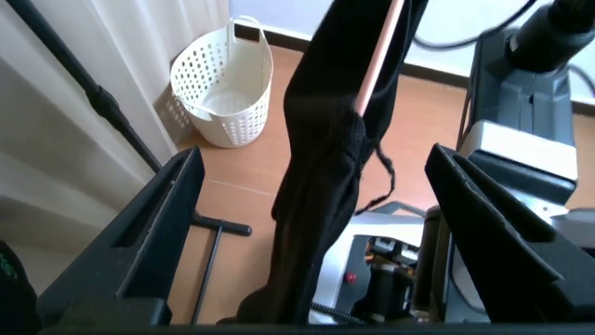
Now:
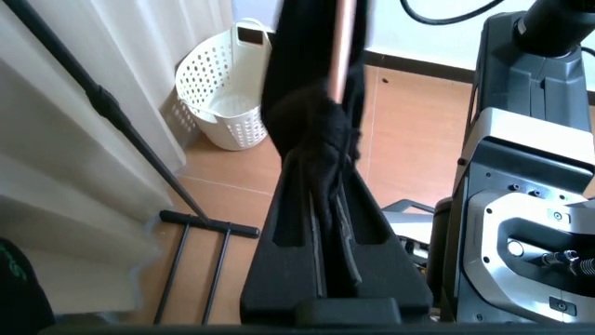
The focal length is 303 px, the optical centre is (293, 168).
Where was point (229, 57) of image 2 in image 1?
[224, 54]
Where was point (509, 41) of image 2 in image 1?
[502, 57]
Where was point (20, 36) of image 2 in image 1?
[18, 32]
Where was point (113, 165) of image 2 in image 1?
[107, 161]
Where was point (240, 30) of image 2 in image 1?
[236, 27]
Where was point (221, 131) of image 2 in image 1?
[215, 129]
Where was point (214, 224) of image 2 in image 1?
[206, 221]
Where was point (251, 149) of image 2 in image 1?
[245, 147]
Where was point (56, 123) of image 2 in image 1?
[51, 119]
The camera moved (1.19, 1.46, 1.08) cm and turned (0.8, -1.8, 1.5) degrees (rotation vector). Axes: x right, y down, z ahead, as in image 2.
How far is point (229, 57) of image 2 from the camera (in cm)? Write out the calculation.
In image 1: (224, 54)
Lens distortion: small
With the camera's turn undone = (224, 54) rotated by (-0.8, 1.8, -1.5) degrees = (231, 61)
Parallax in y = 61 - 57 = 4 px, too small to triangulate
Depth ≈ 131.7 cm
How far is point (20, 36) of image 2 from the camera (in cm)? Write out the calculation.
In image 1: (18, 32)
Lens distortion: small
With the camera's turn undone = (18, 32) rotated by (-0.8, 1.8, -1.5) degrees = (33, 48)
Parallax in x = 33 - 20 = 13 px
Pixels from centre = 33 - 293 = -260 px
Depth = (focal length · move right - pixels from centre · move ahead) / parallax = (303 · 1.19 - (-260) · 1.08) / 13 = (360.57 - (-280.8)) / 13 = 641.37 / 13 = 49.3 cm
